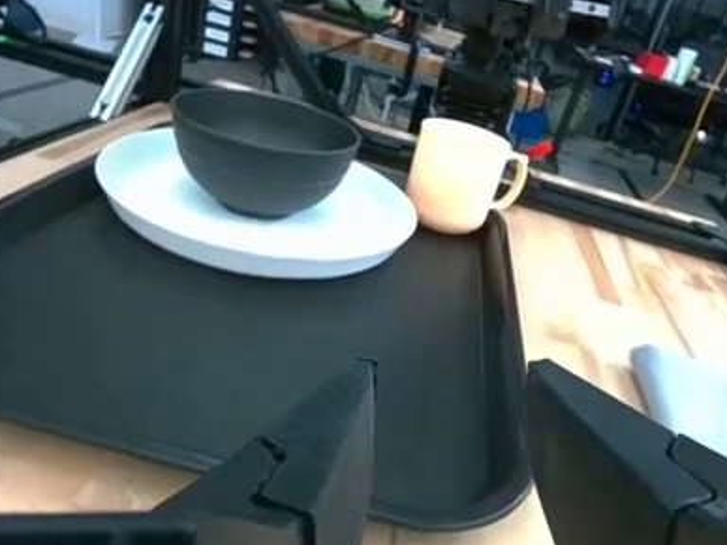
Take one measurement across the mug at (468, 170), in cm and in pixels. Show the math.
True span ≈ 10.3 cm
Endpoints: (450, 233), (481, 129)
Span in pixels = √((481 − 450)² + (233 − 129)²) = 109 px
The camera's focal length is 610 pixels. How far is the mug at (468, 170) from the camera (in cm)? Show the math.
Distance = focal length × true span / span in pixels = 610 × 10.3 / 109 = 57.6 cm
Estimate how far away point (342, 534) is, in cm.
7.6
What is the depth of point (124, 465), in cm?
26.6
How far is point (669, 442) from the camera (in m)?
0.073
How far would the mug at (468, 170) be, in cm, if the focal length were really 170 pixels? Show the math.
Distance = focal length × true span / span in pixels = 170 × 10.3 / 109 = 16.1 cm
